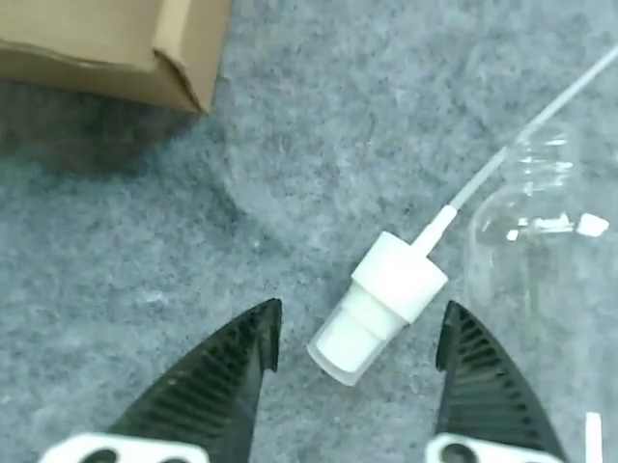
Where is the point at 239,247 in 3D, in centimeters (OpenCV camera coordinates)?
(-2.4, 0.5, 13.0)

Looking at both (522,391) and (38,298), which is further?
(38,298)

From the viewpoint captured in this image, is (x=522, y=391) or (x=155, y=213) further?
(x=155, y=213)

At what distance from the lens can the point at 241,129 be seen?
0.433 feet

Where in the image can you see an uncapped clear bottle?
(541,251)

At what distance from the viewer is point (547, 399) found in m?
0.131

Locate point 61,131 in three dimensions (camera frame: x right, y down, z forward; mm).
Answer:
(-77, -30, 130)

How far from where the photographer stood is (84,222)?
129 mm

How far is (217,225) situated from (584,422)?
12.6 centimetres

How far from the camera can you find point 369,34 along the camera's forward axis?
136 mm

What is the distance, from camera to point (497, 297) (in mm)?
132

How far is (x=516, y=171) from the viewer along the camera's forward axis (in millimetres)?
134

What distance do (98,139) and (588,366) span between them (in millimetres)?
162

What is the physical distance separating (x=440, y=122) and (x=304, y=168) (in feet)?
0.146

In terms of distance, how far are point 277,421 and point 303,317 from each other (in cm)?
3.1

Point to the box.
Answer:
(117, 49)

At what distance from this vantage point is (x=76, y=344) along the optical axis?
0.126m

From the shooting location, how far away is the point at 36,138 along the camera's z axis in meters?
0.130
